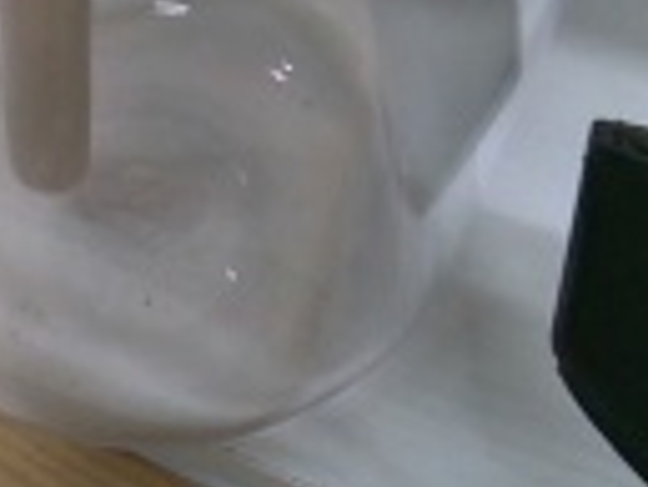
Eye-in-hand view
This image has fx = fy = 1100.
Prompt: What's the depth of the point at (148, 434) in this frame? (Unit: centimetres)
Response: 12.9 cm

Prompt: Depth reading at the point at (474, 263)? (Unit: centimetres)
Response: 14.1 cm

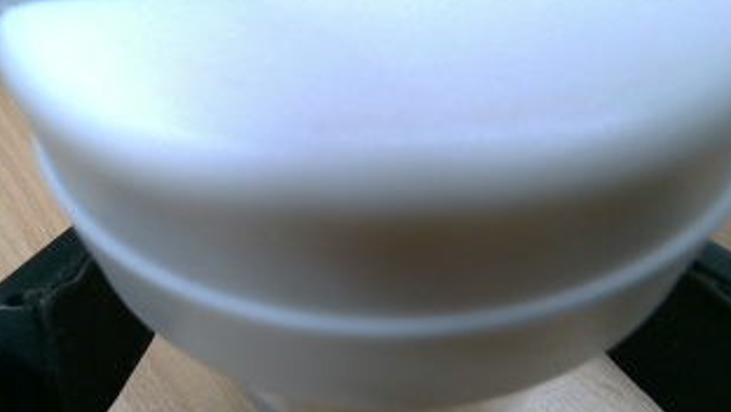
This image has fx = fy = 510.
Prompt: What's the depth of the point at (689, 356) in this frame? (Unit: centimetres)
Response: 7.2 cm

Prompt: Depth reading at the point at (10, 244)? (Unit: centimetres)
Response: 17.2 cm

